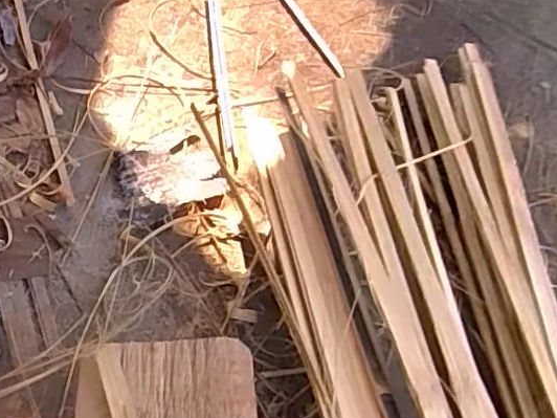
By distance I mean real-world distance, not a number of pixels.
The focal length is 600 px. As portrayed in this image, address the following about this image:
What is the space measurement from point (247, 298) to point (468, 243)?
219 millimetres

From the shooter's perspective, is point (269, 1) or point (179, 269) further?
point (269, 1)

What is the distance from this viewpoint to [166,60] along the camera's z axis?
745mm

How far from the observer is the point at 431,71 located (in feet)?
2.45

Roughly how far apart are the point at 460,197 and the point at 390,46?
265 millimetres

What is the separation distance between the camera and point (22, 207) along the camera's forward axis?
593 mm

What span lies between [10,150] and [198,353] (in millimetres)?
351

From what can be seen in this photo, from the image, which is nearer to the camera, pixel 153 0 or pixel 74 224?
pixel 74 224

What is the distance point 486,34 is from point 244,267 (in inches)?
19.01

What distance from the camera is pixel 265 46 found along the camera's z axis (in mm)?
790

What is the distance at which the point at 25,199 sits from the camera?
59.7cm

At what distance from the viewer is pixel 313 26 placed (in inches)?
32.33

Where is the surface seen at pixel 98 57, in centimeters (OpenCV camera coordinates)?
(-23.0, -19.5, 73.1)

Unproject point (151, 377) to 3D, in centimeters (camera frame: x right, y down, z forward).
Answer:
(-9.0, 11.7, 41.8)

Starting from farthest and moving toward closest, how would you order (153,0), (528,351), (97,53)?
(153,0), (97,53), (528,351)

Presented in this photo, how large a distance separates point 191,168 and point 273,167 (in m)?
0.11

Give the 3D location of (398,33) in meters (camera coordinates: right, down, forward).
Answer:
(0.151, -0.235, 0.838)

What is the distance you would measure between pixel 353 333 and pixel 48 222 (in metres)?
0.32

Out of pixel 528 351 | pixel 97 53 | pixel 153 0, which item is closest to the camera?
pixel 528 351

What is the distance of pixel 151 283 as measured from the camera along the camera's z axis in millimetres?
580

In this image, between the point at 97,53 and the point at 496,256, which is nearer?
the point at 496,256

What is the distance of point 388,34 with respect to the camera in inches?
32.90

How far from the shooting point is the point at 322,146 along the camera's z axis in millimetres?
565
